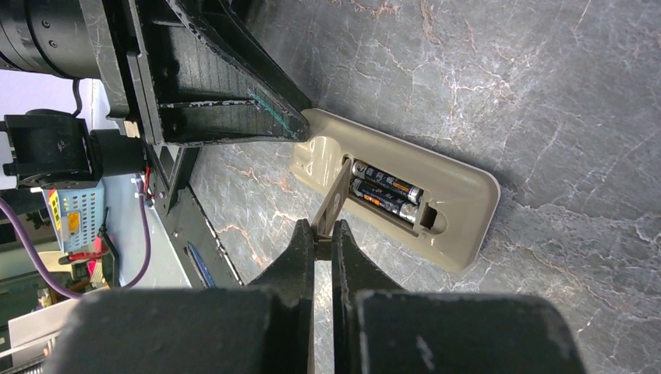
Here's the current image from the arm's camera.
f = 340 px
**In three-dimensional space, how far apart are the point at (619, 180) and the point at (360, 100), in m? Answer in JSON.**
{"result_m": 0.127}

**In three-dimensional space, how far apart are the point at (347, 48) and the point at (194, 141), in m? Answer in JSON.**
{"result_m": 0.104}

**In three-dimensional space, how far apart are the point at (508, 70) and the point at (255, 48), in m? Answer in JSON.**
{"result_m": 0.144}

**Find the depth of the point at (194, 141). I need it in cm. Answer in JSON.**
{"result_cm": 18.7}

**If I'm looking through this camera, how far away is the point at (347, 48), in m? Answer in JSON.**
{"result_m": 0.200}

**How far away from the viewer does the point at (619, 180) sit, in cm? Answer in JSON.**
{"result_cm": 12.1}

